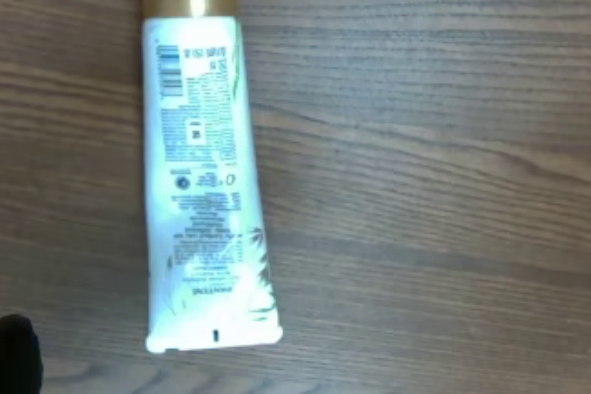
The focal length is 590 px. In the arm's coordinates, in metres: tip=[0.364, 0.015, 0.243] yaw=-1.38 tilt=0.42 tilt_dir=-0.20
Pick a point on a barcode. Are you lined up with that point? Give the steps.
Barcode: at (167, 51)
Spot straight below the gripper: (265, 168)
Offset right in the picture ~ -0.050 m
Offset up in the picture ~ 0.064 m
Picture right, in the arm's axes = (cos(yaw), sin(yaw)) = (cos(-1.38), sin(-1.38)) = (0.190, -0.982)
Picture up, in the arm's axes = (-sin(yaw), cos(yaw)) = (0.982, 0.190)
Move = offset right * picture right + offset up * picture up = -0.050 * (0.190, -0.982) + 0.064 * (0.982, 0.190) = (0.053, 0.061) m
Goal = tip + move = (0.364, 0.015) + (0.053, 0.061) = (0.417, 0.076) m
Distance to move = sqrt(0.053**2 + 0.061**2) = 0.081 m
Lined up (within 0.02 m)? 0.081 >= 0.02, so no
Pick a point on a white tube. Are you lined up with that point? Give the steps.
White tube: at (213, 296)
Spot straight below the gripper: (265, 168)
Offset right in the picture ~ -0.030 m
Offset up in the picture ~ -0.067 m
Picture right, in the arm's axes = (cos(yaw), sin(yaw)) = (cos(-1.38), sin(-1.38)) = (0.190, -0.982)
Picture up, in the arm's axes = (-sin(yaw), cos(yaw)) = (0.982, 0.190)
Move = offset right * picture right + offset up * picture up = -0.030 * (0.190, -0.982) + (-0.067) * (0.982, 0.190) = (-0.071, 0.017) m
Goal = tip + move = (0.364, 0.015) + (-0.071, 0.017) = (0.293, 0.032) m
Distance to move = sqrt((-0.071)**2 + 0.017**2) = 0.073 m
Lined up (within 0.02 m)? 0.073 >= 0.02, so no
